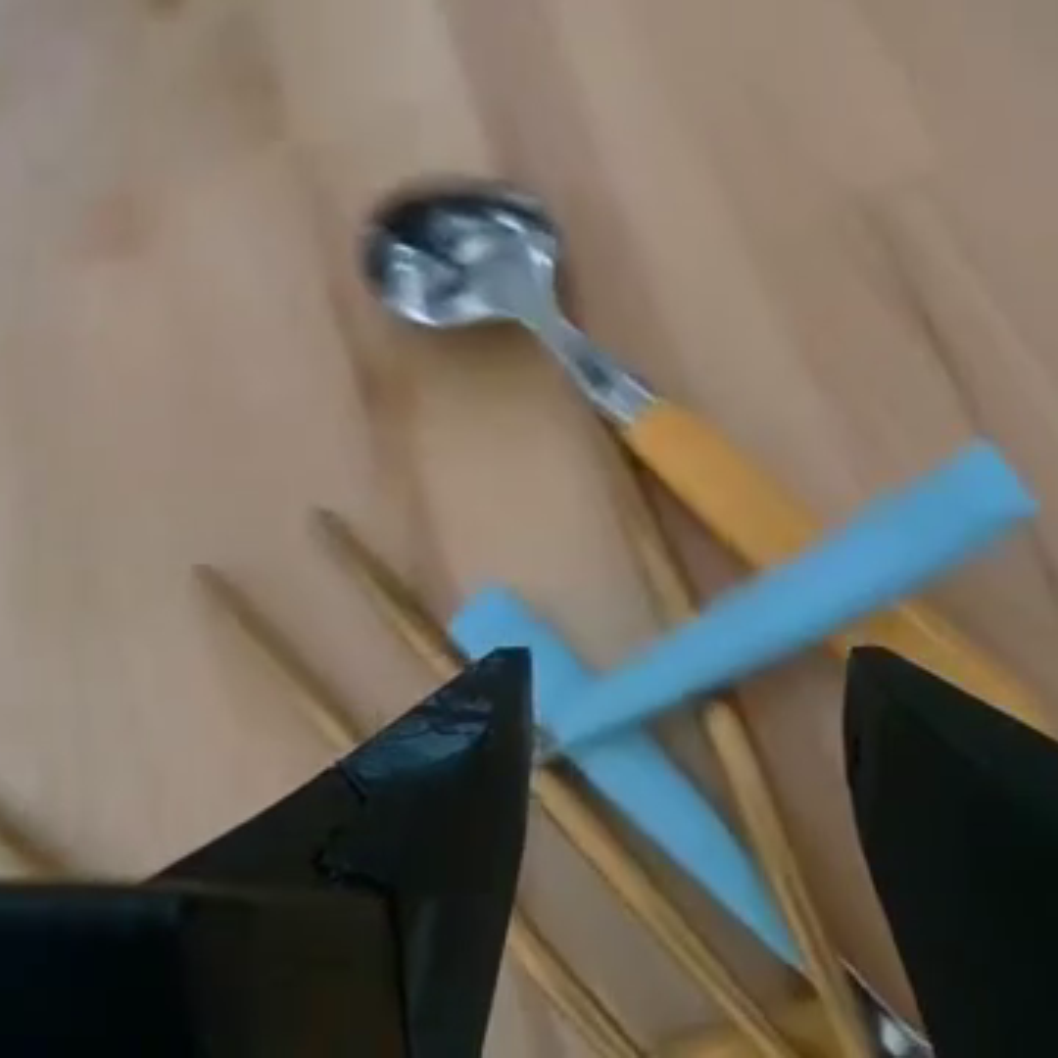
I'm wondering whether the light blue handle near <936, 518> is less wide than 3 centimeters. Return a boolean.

True

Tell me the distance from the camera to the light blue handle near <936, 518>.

14.8 centimeters

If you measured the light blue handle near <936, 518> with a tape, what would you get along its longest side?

8.6 centimeters

